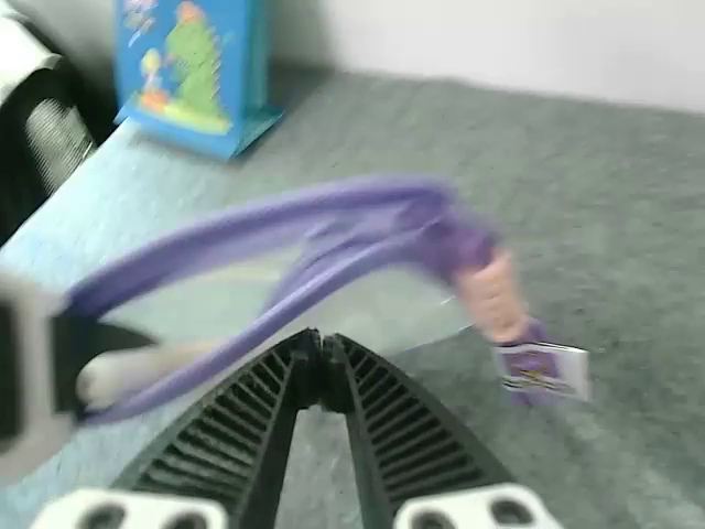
How far does the spot at (x=664, y=139) lie from the point of view of this shot?
38.5 cm
How far off is the spot at (x=307, y=23) from whoever took this picture?
53.2 cm
distance from the spot at (x=205, y=47) to the spot at (x=307, y=23)?
11.1 cm
Who is nearer to the camera, the spot at (x=198, y=149) or the spot at (x=104, y=504)?
the spot at (x=104, y=504)
Estimate the camera's range to the spot at (x=613, y=166).
38.5 cm
Pick the farther one: the spot at (x=605, y=43) or the spot at (x=205, y=47).
the spot at (x=205, y=47)
